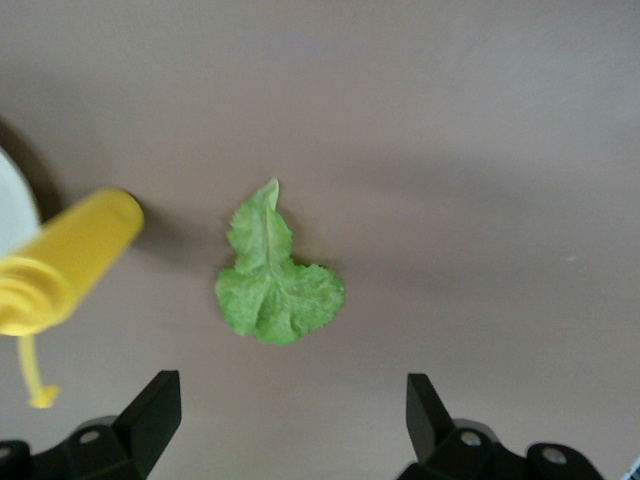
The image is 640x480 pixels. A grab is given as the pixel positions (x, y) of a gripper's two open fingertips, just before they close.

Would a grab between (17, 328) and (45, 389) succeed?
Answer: Yes

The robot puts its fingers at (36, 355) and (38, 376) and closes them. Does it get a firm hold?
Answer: No

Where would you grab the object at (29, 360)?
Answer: [[23, 328], [49, 387]]

